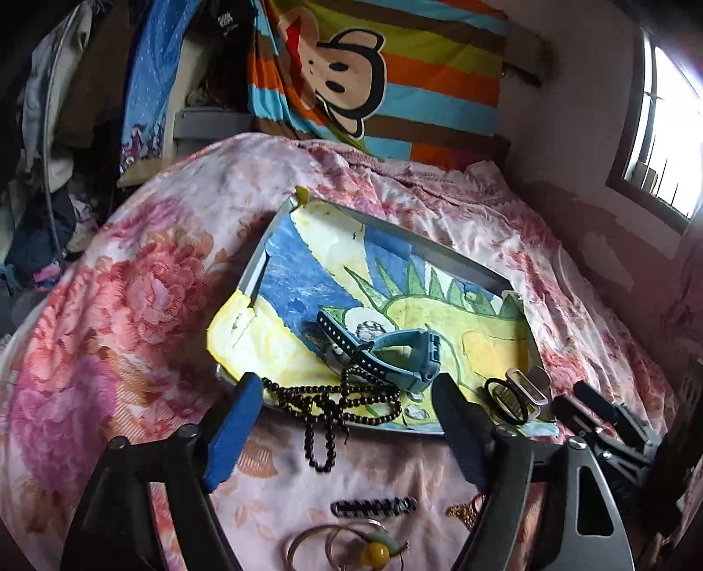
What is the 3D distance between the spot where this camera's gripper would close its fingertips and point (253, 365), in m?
0.08

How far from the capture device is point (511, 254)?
0.71 meters

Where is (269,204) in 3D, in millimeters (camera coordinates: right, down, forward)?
(-100, -131, 320)

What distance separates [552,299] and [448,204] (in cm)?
62.1

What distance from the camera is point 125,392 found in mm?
136

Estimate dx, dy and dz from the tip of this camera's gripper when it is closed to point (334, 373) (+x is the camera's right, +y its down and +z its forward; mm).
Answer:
(-10, 20, 85)

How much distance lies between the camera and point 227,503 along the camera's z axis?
11.9 cm

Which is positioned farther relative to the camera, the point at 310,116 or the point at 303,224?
the point at 310,116

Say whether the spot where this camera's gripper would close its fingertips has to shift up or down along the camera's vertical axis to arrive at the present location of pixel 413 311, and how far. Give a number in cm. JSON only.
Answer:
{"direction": "up", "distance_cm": 2.9}

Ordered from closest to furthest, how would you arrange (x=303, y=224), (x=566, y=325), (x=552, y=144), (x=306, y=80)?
(x=303, y=224)
(x=566, y=325)
(x=306, y=80)
(x=552, y=144)

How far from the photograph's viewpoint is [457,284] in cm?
35.9

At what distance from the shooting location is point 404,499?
0.505 feet

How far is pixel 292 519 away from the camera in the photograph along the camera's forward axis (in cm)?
13.0

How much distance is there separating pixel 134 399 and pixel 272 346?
0.12m

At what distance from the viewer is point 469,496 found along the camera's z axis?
0.18 m

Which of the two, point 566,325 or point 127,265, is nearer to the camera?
point 127,265

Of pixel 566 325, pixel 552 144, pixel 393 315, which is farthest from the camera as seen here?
pixel 552 144

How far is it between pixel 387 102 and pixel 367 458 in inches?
61.00

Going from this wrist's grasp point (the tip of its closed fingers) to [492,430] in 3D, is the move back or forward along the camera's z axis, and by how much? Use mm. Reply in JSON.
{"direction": "back", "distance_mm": 60}

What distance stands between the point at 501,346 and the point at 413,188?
33.40 inches

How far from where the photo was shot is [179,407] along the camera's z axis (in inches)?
6.14

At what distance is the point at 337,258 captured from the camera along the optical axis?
0.31 m

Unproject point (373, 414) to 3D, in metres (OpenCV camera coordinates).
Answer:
(0.020, 0.084, 0.198)

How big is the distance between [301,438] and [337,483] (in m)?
0.04

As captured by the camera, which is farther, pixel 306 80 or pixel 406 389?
pixel 306 80

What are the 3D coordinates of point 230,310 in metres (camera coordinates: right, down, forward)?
(-0.082, 0.003, 0.176)

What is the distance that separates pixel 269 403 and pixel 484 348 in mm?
260
